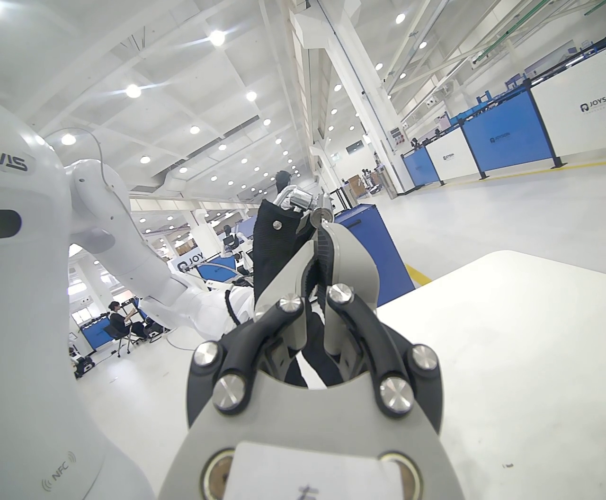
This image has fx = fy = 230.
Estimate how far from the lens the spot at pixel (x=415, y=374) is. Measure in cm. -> That's 6 cm.
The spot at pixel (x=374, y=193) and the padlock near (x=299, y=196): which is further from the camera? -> The spot at pixel (x=374, y=193), I'd say.
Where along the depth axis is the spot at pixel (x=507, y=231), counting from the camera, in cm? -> 189 cm.
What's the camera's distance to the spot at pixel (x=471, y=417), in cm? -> I'd estimate 30 cm.
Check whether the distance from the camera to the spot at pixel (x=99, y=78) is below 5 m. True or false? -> True
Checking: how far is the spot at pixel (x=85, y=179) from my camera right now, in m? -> Maybe 0.39 m.
